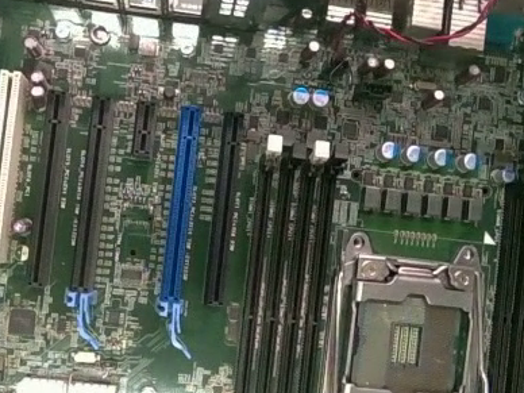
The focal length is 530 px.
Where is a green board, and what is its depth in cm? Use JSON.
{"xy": [24, 338], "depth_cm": 24.6}
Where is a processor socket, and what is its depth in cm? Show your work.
Pixel: (403, 347)
Opposite edges: (326, 338), (481, 349)
Apparent size = sqrt((481 - 326)^2 + (349 - 338)^2) = 155 px
Real size: about 7.8 cm
Depth = focal length * real size / apparent size = 530 * 7.8 / 155 = 26.7 cm
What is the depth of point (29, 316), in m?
0.245
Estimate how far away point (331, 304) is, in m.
0.255
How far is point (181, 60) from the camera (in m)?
0.254
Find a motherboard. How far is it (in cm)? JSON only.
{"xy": [174, 207], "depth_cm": 24.9}
